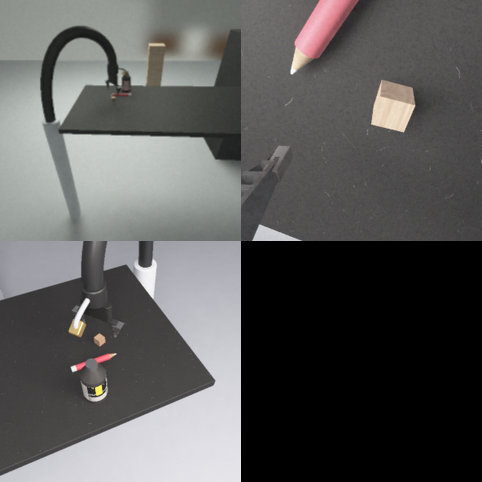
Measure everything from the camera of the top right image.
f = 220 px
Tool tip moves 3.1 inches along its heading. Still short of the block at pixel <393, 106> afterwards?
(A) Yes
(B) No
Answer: (B) No
